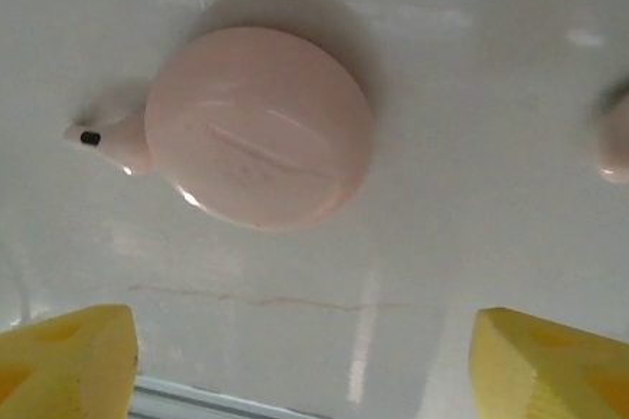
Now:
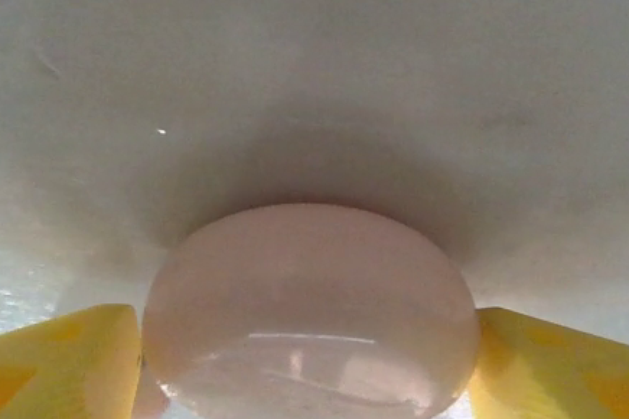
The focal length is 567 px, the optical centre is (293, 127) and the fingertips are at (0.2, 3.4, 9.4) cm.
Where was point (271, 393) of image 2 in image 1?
[216, 156]
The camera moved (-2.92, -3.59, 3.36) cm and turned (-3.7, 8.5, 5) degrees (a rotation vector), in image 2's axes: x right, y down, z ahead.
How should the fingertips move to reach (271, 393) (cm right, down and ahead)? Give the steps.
Match in image 1: (216, 156)
Lens distortion: small
With the camera's turn undone = (216, 156) rotated by (3.7, -8.5, -5) degrees = (130, 130)
Parallax in y = 130 − 393 = -263 px
Pixels from centre = 130 − 127 = 3 px
Depth = (focal length × move down − pixels from centre × move ahead) / parallax = (567 × (-3.59) − 3 × 3.36) / (-263) = (-2035.53 − 10.08) / (-263) = -2045.61 / (-263) = 7.8 cm
Right of the camera = (x − centre x) × depth / focal length = (271 − 293) × 7.8 / 567 = -0.3 cm
Down from the camera = (y − centre y) × depth / focal length = (393 − 127) × 7.8 / 567 = 3.7 cm
Offset = (right, down, depth) − fingertips = (-0.3, 3.7, 7.8) − (0.2, 3.4, 9.4) = (-0.5, 0.3, -1.6) cm
Between the fingers? yes
